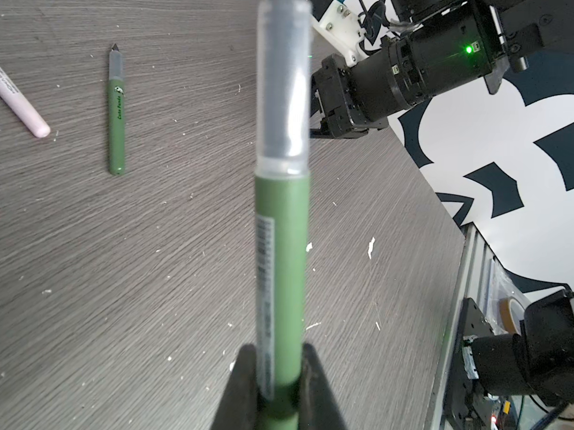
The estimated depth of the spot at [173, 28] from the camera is thirteen inches.
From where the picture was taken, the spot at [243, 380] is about three inches away.
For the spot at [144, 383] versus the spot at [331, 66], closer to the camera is the spot at [144, 383].
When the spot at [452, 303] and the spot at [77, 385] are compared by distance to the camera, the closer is the spot at [77, 385].
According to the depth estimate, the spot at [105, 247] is eight inches from the camera.
